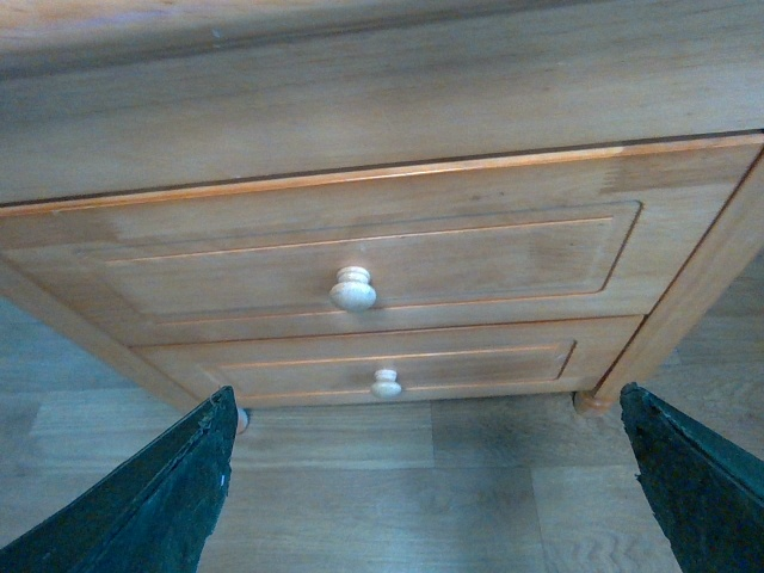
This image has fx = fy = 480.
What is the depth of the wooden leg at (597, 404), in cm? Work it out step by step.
Real size ≈ 4.1 cm
Opposite edges: (574, 404), (612, 404)
Size in pixels = 612 − 574 = 38 px
Distance from the camera = focal length × real size / size in pixels = 480 × 4.1 / 38 = 51.8 cm
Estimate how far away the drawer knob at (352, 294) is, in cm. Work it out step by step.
Real size ≈ 2.4 cm
Opposite edges: (352, 266), (352, 310)
Size in pixels = 310 − 266 = 44 px
Distance from the camera = focal length × real size / size in pixels = 480 × 2.4 / 44 = 26.2 cm
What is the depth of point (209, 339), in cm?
33.9
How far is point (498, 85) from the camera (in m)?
0.17
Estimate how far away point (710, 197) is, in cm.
21.4
